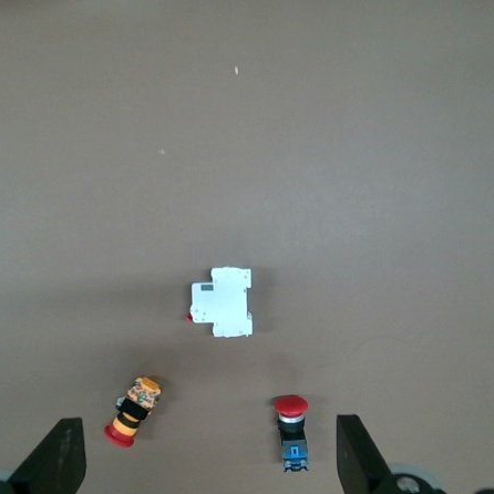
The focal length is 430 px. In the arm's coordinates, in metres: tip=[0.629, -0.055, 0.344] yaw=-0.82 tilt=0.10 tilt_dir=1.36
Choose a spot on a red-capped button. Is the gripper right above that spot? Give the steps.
Red-capped button: at (294, 430)
Spot straight below the gripper: (242, 312)
Gap right in the image ≈ 0.056 m
Gap up in the image ≈ -0.135 m
Image right, in the arm's axes = (cos(yaw), sin(yaw)) = (cos(-0.82), sin(-0.82)) = (0.682, -0.731)
Image up, in the arm's axes = (-sin(yaw), cos(yaw)) = (0.731, 0.682)
Move = gap right × image right + gap up × image up = 0.056 × (0.682, -0.731) + (-0.135) × (0.731, 0.682) = (-0.060, -0.133) m
New position = tip + move = (0.629, -0.055) + (-0.060, -0.133) = (0.569, -0.188) m
Distance to move = √((-0.060)² + (-0.133)²) = 0.146 m
Lined up (within 0.02 m)? 0.146 ≥ 0.02, so no
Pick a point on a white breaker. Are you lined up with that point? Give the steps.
White breaker: at (224, 302)
Spot straight below the gripper: (242, 312)
Gap right in the image ≈ -0.020 m
Gap up in the image ≈ 0.011 m
Image right, in the arm's axes = (cos(yaw), sin(yaw)) = (cos(-0.82), sin(-0.82)) = (0.682, -0.731)
Image up, in the arm's axes = (-sin(yaw), cos(yaw)) = (0.731, 0.682)
Move = gap right × image right + gap up × image up = -0.020 × (0.682, -0.731) + 0.011 × (0.731, 0.682) = (-0.006, 0.022) m
New position = tip + move = (0.629, -0.055) + (-0.006, 0.022) = (0.623, -0.033) m
Distance to move = √((-0.006)² + 0.022²) = 0.023 m
Lined up (within 0.02 m)? 0.023 ≥ 0.02, so no
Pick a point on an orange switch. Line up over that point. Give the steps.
Orange switch: at (133, 409)
Spot straight below the gripper: (242, 312)
Gap right in the image ≈ -0.128 m
Gap up in the image ≈ -0.113 m
Image right, in the arm's axes = (cos(yaw), sin(yaw)) = (cos(-0.82), sin(-0.82)) = (0.682, -0.731)
Image up, in the arm's axes = (-sin(yaw), cos(yaw)) = (0.731, 0.682)
Move = gap right × image right + gap up × image up = -0.128 × (0.682, -0.731) + (-0.113) × (0.731, 0.682) = (-0.170, 0.017) m
New position = tip + move = (0.629, -0.055) + (-0.170, 0.017) = (0.459, -0.038) m
Distance to move = √((-0.170)² + 0.017²) = 0.171 m
Lined up before moving (within 0.02 m)? 0.171 ≥ 0.02, so no
